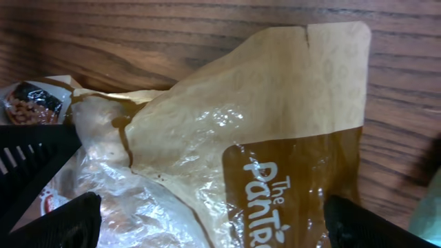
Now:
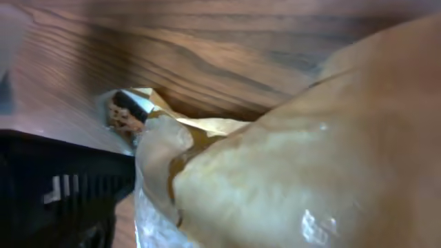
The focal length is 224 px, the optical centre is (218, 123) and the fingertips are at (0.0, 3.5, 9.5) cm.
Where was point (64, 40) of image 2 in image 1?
out of view
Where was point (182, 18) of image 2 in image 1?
[109, 30]
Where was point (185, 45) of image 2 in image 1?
[114, 53]
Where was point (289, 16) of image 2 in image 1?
[194, 33]
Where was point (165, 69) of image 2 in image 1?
[92, 70]
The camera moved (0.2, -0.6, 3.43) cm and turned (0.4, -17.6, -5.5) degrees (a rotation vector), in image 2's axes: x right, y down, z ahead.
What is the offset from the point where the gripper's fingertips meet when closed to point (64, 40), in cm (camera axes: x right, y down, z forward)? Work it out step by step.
Same point in image 1: out of view, so can't triangulate
Estimated depth ≈ 18.8 cm
Right of the camera ≈ -13.1 cm
Down from the camera ≈ -7.0 cm
From the fingertips = (right, down, depth) - fingertips = (-13.1, -7.0, 18.8) - (0.0, 3.5, 9.5) = (-13.1, -10.5, 9.3) cm
Between the fingers? no
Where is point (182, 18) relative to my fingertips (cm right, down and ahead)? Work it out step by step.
Same point in image 1: (109, 30)
Lens distortion: small
Corrected for the turn = (109, 30) rotated by (-0.4, 17.6, 5.5) degrees = (193, 34)
Shift in y = 34 - 18 = 16 px
Pixels from centre = 34 - 123 = -89 px
Depth = (focal length · move down - pixels from centre · move ahead) / shift = (224 · (-0.6) - (-89) · 3.43) / 16 = (-134.4 - (-305.27)) / 16 = 170.87 / 16 = 10.7 cm
Right of the camera = (x - centre x) · depth / focal length = (182 - 218) · 10.7 / 224 = -1.7 cm
Down from the camera = (y - centre y) · depth / focal length = (18 - 123) · 10.7 / 224 = -5.0 cm
From the fingertips = (right, down, depth) - fingertips = (-1.7, -5.0, 10.7) - (0.0, 3.5, 9.5) = (-1.7, -8.5, 1.2) cm
Between the fingers? no
